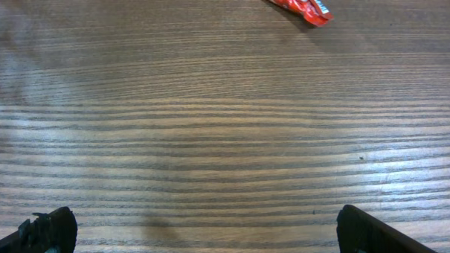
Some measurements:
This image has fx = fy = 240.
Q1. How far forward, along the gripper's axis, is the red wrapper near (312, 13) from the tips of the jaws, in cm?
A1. For the fingertips to be even with the red wrapper near (312, 13), the arm must advance 15.8 cm.

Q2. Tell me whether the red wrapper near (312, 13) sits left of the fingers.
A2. no

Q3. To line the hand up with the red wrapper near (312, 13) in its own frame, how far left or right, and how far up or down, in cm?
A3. In the end effector's frame, pointing the fingers straight at the red wrapper near (312, 13) calls for a shift of 8.5 cm to the right and 7.5 cm up.

